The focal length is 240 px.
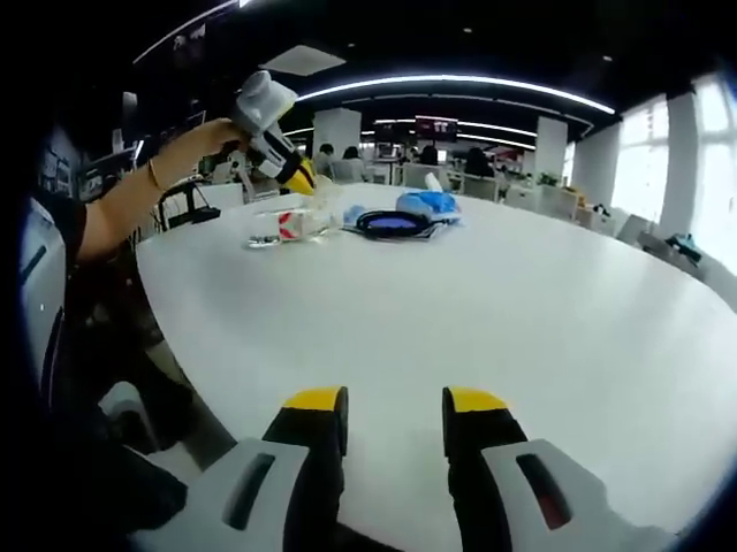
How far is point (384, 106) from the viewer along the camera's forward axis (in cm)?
451.4

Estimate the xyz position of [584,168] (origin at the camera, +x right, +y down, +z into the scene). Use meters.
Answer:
(4.194, -2.411, 3.571)

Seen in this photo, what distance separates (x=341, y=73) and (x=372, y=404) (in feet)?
16.881

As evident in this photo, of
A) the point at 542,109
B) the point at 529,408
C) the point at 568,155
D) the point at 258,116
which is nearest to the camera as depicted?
the point at 529,408

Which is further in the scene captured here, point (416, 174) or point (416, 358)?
point (416, 174)

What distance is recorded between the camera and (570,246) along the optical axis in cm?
52.1

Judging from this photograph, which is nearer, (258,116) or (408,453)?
(408,453)

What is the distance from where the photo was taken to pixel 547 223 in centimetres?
75.2

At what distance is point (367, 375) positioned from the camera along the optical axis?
0.548ft

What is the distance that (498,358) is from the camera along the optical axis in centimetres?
18.5

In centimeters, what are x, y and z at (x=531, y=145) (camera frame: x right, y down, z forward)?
(319.4, -303.6, 418.7)

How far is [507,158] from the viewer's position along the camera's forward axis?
452.4 cm

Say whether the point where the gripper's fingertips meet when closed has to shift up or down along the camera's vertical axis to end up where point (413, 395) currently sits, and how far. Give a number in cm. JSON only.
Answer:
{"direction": "down", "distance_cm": 2.3}

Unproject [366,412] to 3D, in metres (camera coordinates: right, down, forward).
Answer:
(-0.014, 0.084, 0.139)

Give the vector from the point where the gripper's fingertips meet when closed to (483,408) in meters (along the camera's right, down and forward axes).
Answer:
(0.028, -0.002, -0.041)

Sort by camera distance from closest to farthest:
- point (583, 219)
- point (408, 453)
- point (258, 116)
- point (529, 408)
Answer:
point (408, 453) → point (529, 408) → point (258, 116) → point (583, 219)

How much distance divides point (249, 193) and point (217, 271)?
7.556 ft

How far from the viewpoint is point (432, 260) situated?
1.178 feet

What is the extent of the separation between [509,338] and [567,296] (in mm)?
164

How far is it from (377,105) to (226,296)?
5885 mm

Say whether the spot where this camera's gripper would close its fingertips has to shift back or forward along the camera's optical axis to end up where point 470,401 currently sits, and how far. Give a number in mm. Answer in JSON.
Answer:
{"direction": "back", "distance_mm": 34}

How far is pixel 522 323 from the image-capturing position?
0.228 m

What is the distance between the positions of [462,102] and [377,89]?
6.125ft

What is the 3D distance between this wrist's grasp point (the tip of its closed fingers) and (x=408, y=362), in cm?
5.3

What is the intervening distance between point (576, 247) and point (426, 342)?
59.0 centimetres

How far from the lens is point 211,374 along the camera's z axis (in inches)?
5.65
